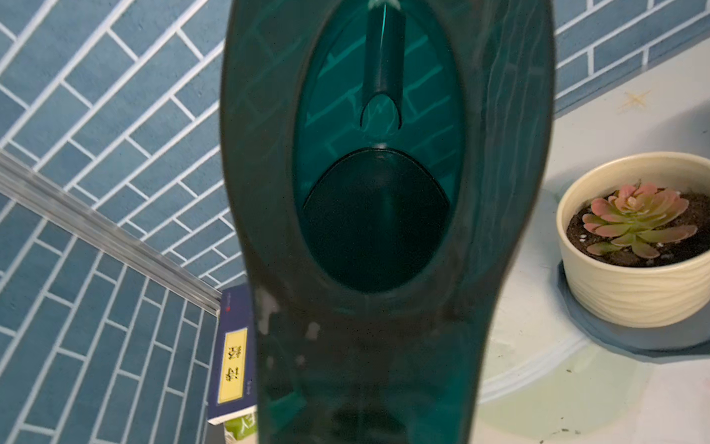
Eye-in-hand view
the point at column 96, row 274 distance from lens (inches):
20.1
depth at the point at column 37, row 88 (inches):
15.9
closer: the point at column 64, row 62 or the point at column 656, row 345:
point at column 656, row 345
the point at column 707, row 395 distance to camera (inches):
9.8
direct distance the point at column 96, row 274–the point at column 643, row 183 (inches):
27.1
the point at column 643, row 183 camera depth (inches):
11.1
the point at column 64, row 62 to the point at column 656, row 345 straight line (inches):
25.5
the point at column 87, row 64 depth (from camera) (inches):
15.6
